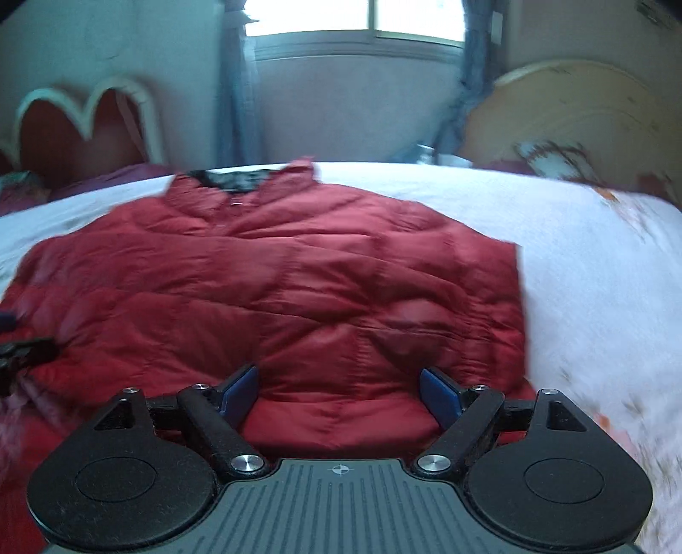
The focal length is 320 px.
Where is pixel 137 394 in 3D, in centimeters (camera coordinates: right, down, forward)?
(-6.1, 2.9, 7.8)

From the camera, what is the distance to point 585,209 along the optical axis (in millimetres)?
346

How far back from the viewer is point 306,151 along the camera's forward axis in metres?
1.200

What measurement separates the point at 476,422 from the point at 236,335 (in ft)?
0.441

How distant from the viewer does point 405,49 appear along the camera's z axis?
92.3 centimetres

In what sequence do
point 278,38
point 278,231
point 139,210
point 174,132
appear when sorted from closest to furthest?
point 278,231 < point 139,210 < point 278,38 < point 174,132

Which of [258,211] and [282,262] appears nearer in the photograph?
[282,262]

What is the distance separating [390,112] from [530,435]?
1278 millimetres

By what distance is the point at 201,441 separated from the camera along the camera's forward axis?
0.068 meters

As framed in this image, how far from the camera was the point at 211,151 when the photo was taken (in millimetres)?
1172

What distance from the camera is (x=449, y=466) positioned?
5.7 centimetres

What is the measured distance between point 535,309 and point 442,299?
0.092 m

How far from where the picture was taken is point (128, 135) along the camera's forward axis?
1043 mm

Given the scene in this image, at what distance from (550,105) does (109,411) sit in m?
1.494

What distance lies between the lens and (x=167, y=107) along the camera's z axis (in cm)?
102.2

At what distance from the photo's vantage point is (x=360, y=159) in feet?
3.994

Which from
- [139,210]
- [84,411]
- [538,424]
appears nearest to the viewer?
[538,424]

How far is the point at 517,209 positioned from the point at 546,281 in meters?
0.131

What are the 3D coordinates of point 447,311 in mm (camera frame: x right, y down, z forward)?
(61, 8, 181)

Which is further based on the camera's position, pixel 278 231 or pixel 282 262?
pixel 278 231

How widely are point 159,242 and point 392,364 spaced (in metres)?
0.197

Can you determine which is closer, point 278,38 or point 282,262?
point 282,262

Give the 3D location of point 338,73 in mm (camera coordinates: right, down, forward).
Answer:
(-15, -844, 994)
